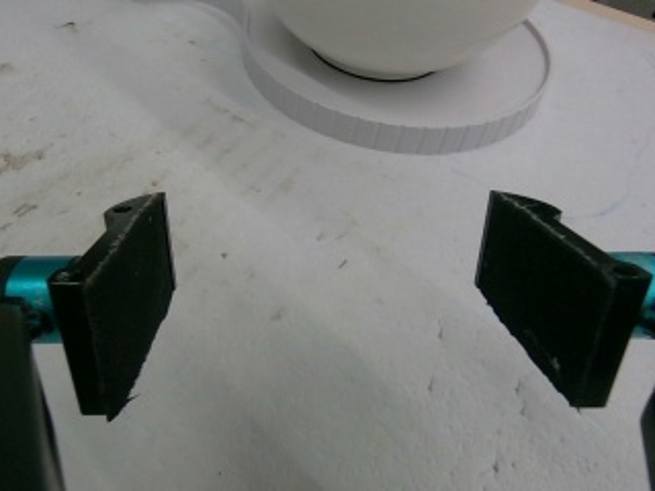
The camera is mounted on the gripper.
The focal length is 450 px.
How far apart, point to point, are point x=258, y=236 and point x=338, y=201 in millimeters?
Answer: 38 mm
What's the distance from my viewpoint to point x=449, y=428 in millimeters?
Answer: 136 mm
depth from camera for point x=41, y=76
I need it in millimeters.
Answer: 217 mm
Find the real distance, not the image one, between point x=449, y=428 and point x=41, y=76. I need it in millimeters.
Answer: 246 mm
